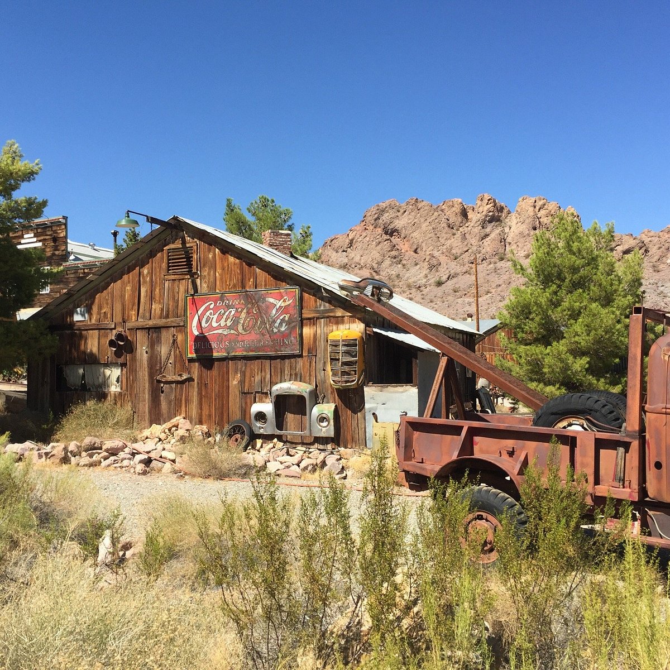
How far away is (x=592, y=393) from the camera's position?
645 cm

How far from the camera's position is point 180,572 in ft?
18.4

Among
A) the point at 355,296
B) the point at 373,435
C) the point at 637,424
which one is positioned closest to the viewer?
the point at 637,424

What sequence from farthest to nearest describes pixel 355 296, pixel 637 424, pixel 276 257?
pixel 276 257 → pixel 355 296 → pixel 637 424

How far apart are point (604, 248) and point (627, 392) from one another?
54.0ft

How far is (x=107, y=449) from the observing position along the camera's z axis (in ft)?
41.8

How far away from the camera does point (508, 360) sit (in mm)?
19281

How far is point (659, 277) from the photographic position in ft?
208

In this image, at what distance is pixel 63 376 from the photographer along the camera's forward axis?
17047 millimetres

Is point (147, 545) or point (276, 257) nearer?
point (147, 545)

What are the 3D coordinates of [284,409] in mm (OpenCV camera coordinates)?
(-1259, 1858, 14094)

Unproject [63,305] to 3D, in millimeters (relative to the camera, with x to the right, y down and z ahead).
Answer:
(-8158, -880, 16984)

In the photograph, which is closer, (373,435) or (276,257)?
(373,435)

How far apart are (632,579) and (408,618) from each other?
1512 mm

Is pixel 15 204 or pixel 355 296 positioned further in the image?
pixel 15 204

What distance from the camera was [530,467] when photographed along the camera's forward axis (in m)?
4.86

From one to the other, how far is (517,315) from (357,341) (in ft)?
26.7

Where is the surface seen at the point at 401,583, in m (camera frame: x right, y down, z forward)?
(0.49, 1.84, 4.19)

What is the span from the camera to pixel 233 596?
4.87 m

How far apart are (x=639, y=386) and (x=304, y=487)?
22.1 feet

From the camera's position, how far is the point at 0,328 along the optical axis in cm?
1448

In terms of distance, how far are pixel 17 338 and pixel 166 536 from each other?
36.4ft

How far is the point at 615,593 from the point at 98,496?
7.19 m
